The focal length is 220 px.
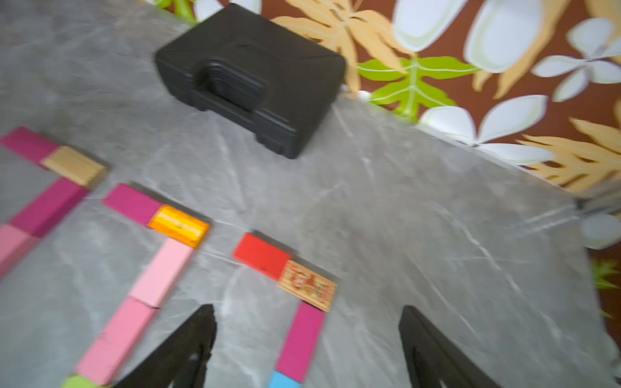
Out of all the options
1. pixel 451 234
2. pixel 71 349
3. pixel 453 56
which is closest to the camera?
pixel 71 349

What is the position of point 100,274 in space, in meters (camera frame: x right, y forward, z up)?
(-0.219, 0.229, -0.080)

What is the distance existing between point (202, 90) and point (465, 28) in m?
0.381

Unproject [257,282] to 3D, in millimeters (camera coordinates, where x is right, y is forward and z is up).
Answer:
(-58, 250, -96)

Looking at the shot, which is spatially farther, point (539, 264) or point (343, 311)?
point (539, 264)

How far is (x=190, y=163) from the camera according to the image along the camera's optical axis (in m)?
0.301

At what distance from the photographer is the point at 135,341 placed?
204 mm

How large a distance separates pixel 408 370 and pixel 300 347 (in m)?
0.156

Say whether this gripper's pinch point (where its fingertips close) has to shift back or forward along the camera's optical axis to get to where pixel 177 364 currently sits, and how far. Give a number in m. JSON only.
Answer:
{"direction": "back", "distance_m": 0.027}

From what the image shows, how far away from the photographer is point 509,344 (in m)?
0.263

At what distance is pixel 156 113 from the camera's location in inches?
12.97

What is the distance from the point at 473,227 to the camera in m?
0.330

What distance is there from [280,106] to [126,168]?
0.215 m

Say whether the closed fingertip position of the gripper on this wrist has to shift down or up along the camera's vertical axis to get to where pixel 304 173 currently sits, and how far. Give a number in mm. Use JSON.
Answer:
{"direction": "up", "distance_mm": 78}

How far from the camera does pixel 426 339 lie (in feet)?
0.250

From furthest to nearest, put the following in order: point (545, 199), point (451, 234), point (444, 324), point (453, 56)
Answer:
point (545, 199) > point (453, 56) > point (451, 234) > point (444, 324)

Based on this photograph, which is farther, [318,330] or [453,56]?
[453,56]

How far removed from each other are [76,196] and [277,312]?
10.29 inches

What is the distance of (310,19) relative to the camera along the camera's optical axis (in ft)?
1.239

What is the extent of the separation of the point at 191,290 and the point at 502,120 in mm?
530

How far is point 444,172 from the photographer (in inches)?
14.48

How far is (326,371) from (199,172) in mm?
269

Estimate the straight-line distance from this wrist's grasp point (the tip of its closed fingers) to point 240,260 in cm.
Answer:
17.1

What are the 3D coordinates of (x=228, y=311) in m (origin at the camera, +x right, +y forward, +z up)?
(-0.085, 0.233, -0.118)

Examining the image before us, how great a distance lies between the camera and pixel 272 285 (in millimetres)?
251

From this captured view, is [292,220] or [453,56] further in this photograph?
[453,56]

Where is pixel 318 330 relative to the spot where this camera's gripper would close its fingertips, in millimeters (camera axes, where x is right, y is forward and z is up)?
(10, 131, -81)
